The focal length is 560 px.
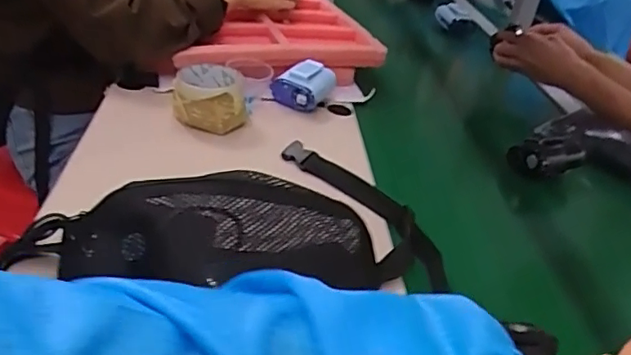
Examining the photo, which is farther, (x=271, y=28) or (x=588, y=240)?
(x=588, y=240)

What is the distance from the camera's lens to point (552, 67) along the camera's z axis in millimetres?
948

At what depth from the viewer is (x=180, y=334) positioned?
26.3 cm

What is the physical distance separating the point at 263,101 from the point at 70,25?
302 millimetres

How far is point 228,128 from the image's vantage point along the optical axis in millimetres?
745

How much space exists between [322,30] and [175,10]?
0.302 metres

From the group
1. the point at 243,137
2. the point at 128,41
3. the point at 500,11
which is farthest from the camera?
the point at 500,11

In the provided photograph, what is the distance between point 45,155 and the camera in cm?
100.3

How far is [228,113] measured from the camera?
0.730m

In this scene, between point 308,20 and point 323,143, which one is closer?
point 323,143

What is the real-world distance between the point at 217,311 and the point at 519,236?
2.543 feet

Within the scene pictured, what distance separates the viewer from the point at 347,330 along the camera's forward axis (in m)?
0.291

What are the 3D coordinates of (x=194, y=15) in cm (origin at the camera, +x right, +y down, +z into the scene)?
(-18.6, -25.1, 88.5)

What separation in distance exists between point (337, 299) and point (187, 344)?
0.082 metres

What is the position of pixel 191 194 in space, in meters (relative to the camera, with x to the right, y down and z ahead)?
(-0.095, 0.013, 0.439)

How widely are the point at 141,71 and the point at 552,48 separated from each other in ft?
2.192

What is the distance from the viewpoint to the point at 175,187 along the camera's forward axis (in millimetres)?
442

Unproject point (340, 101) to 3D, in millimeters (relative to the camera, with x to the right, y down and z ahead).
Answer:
(39, -120, 883)

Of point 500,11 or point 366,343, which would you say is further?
point 500,11

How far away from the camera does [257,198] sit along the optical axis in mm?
440

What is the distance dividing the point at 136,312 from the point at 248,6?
0.810 metres

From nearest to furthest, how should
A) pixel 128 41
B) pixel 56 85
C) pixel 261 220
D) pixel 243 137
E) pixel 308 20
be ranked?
pixel 261 220 < pixel 243 137 < pixel 128 41 < pixel 56 85 < pixel 308 20

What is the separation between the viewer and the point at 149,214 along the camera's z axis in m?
0.438
